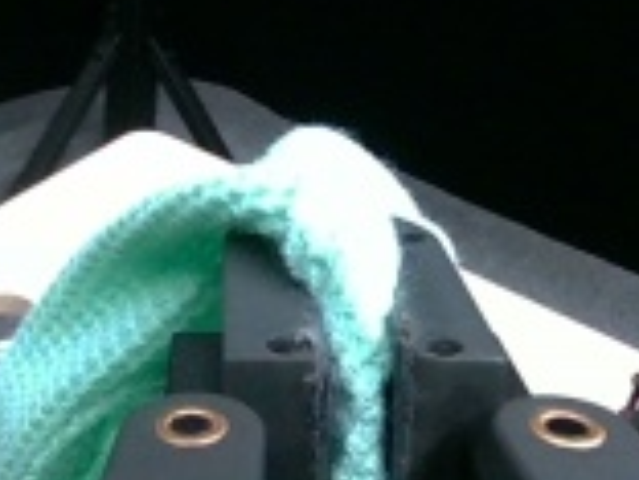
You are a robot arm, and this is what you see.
Operator: what is distance of the surface at (251, 43) to the camera
[1] 281.0 cm
[2] 159.5 cm
Robot: 2
Operator: does the surface at (124, 461) sit further than 10 cm away from the lens
[1] Yes
[2] No
Robot: 2
Operator: I'd like the distance from the camera to the surface at (391, 457).
[1] 8.5 cm
[2] 16.8 cm
Robot: 1
Operator: Looking at this photo, what's the depth of the surface at (591, 219)?
[1] 89.0 cm
[2] 58.7 cm
[3] 204.6 cm
[4] 134.9 cm
Robot: 4
